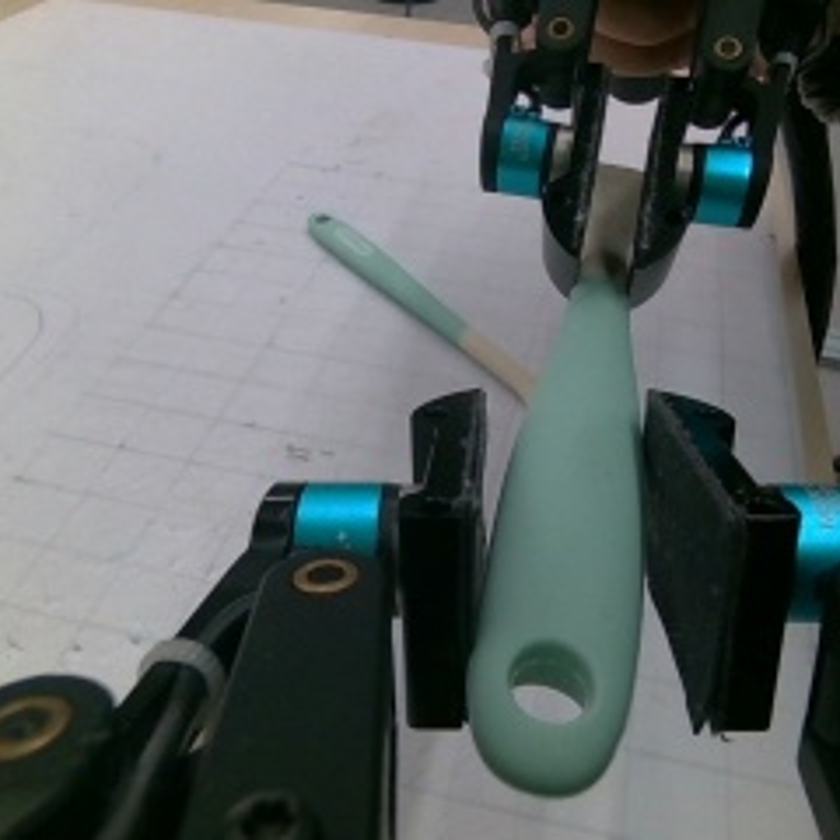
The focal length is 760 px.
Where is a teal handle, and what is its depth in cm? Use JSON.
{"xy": [565, 582], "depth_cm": 7.4}
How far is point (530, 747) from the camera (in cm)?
7.3
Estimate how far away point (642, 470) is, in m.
0.092
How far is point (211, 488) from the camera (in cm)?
22.9
